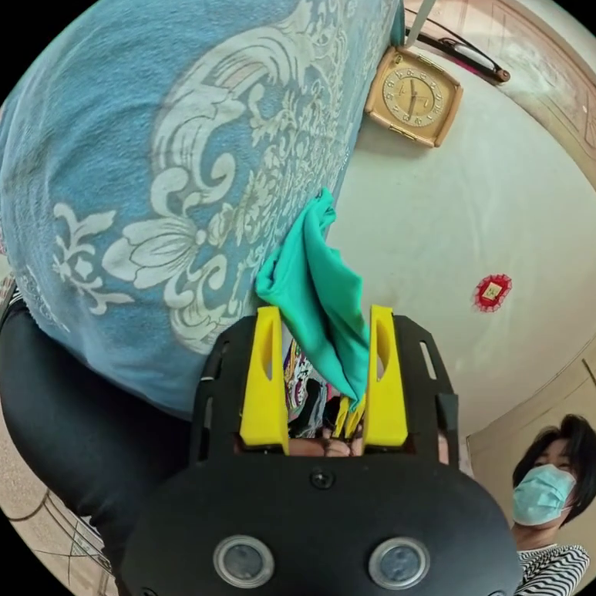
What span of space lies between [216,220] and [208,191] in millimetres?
22

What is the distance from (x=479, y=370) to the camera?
2.015 meters

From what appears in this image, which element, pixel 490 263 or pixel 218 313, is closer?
pixel 218 313

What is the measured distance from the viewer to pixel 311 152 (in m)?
0.352

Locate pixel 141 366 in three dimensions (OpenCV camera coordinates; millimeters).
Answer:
(-146, 59, 166)

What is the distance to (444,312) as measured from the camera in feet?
5.656

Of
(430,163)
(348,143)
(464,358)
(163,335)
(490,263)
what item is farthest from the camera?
(464,358)

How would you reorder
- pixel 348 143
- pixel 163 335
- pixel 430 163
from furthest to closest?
pixel 430 163 → pixel 348 143 → pixel 163 335

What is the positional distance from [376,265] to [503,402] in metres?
3.476

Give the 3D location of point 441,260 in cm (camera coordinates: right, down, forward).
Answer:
(112.7, -32.2, 147.4)

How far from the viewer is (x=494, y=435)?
8.006 ft

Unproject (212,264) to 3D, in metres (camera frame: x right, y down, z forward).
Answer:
(-0.064, -0.026, 0.155)

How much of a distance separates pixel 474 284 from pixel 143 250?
2125mm

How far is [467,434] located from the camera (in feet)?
9.909

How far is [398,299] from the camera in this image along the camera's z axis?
177.3 centimetres

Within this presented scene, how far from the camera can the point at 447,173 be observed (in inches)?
44.37

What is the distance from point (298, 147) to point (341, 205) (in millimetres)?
1292

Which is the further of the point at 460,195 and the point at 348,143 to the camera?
the point at 460,195

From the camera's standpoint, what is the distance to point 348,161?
1.145 meters

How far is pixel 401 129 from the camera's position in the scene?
0.972 m

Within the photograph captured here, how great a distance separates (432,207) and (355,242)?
637 millimetres

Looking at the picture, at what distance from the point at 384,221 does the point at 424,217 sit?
303mm

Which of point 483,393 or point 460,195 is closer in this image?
point 460,195
